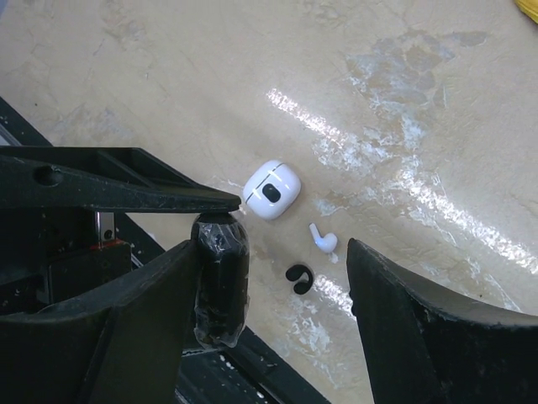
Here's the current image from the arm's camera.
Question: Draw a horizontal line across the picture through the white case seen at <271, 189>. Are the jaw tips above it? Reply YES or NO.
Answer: NO.

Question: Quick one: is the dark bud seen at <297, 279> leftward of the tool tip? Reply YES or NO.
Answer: NO.

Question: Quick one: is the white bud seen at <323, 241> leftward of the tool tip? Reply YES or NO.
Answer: NO.

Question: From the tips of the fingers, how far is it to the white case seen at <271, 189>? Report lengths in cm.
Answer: From the fingertips, the distance to the white case seen at <271, 189> comes to 15.5 centimetres.

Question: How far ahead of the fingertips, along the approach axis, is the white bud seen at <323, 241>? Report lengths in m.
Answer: Looking down the gripper's axis, the fingertips are behind the white bud seen at <323, 241> by 0.083 metres.

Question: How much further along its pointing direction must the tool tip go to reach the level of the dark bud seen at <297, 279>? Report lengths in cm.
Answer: The forward offset of the dark bud seen at <297, 279> from the gripper's fingertips along the gripper's pointing direction is 6.3 centimetres.

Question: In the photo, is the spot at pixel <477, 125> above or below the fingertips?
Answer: The spot at pixel <477, 125> appears above the fingertips in the photo.

